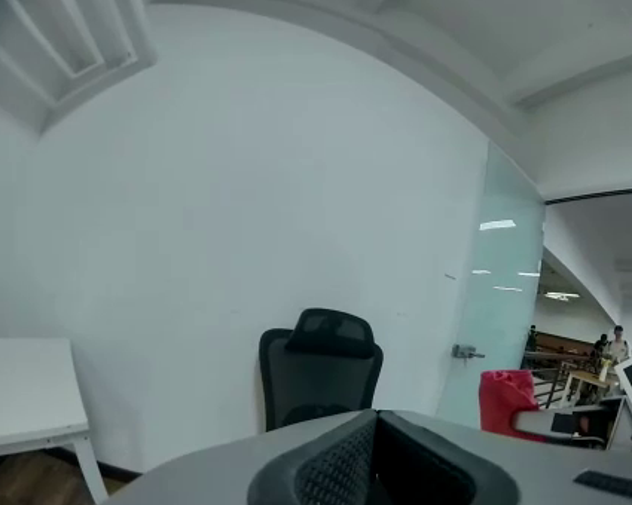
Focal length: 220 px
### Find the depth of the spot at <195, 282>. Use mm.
879 millimetres

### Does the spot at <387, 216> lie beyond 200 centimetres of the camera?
No

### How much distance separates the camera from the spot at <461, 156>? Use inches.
47.8 inches

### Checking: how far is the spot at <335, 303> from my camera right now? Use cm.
97.4 centimetres

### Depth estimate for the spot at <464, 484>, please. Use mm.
33 millimetres

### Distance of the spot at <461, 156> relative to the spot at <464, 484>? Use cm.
161.6 centimetres

